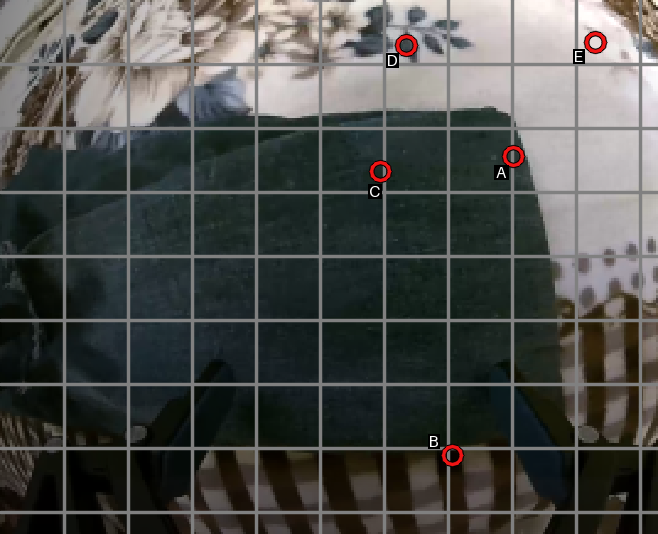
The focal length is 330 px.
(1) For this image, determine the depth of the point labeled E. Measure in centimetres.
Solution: 13.9 centimetres.
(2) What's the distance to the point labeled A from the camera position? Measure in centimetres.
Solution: 13.9 centimetres.
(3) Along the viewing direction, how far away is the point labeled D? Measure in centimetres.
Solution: 16.4 centimetres.
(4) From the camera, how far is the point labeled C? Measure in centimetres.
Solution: 14.3 centimetres.
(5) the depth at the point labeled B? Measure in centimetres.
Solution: 12.7 centimetres.
